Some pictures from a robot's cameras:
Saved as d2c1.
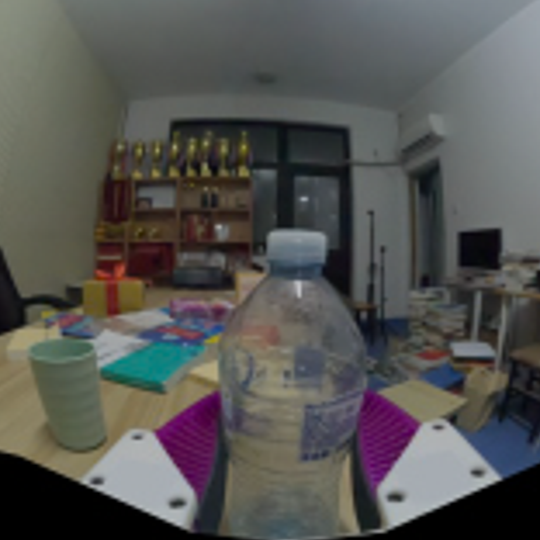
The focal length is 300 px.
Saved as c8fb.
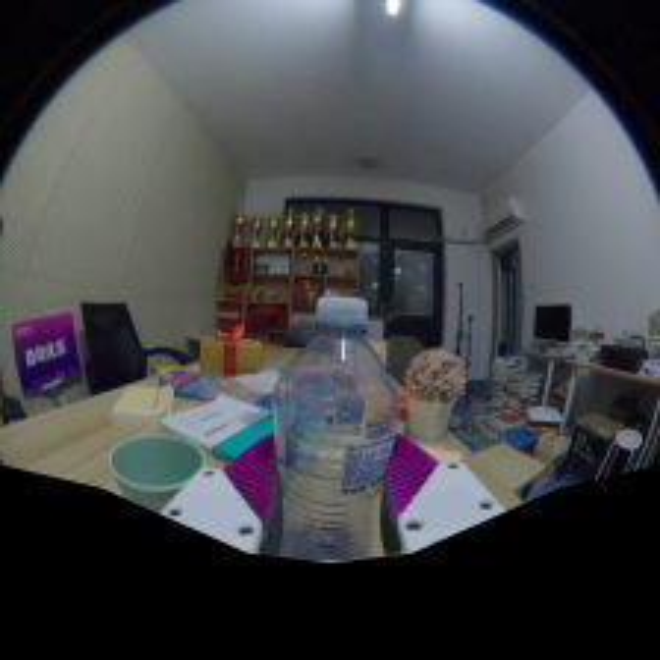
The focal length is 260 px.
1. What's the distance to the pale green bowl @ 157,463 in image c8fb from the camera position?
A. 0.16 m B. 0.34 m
A
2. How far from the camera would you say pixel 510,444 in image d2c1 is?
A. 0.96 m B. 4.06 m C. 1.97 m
A
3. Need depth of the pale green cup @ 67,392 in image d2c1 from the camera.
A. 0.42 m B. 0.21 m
B
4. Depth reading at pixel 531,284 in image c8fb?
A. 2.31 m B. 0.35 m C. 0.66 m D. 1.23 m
A
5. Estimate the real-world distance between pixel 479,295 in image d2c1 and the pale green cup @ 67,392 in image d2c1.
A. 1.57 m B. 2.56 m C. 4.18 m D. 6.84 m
B
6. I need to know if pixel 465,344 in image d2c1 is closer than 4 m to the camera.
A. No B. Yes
B
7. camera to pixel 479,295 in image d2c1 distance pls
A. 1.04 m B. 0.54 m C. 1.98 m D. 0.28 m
C
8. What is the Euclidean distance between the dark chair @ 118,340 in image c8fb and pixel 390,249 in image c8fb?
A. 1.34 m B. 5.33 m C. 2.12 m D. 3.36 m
D
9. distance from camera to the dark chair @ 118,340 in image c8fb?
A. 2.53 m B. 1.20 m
B
